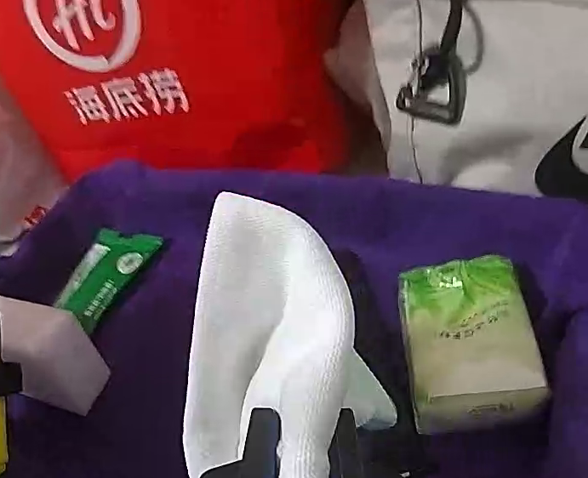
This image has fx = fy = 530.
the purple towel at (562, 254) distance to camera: 21.9 cm
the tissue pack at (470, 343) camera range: 20.0 cm
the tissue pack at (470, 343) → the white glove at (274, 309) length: 10.9 cm
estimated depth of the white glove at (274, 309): 12.4 cm
